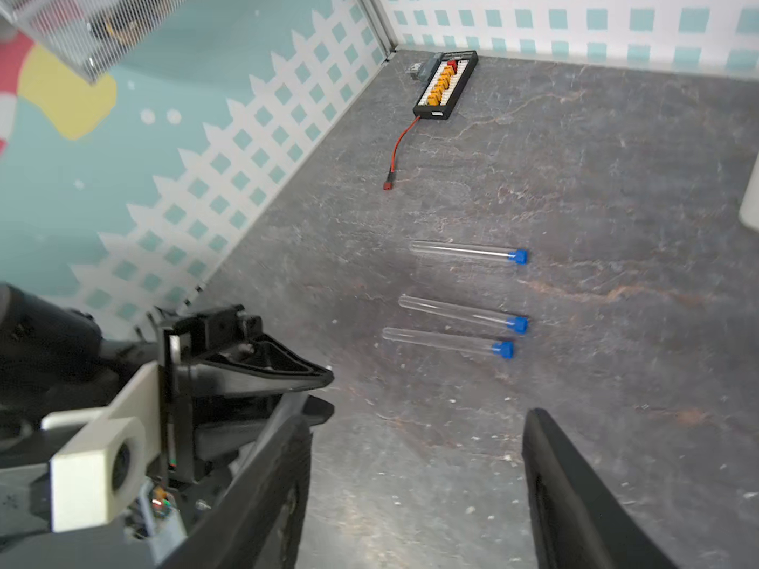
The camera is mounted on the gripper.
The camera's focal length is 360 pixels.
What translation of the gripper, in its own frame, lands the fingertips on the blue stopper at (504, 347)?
right by 9.4 cm, then down by 17.7 cm, then forward by 23.0 cm

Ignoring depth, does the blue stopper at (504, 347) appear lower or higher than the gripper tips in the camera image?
higher

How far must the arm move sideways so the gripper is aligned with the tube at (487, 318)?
right by 8.2 cm

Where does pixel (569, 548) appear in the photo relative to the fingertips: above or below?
below

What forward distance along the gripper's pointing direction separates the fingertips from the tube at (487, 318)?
26.8 cm

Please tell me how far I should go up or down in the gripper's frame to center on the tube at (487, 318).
down by 17.2 cm

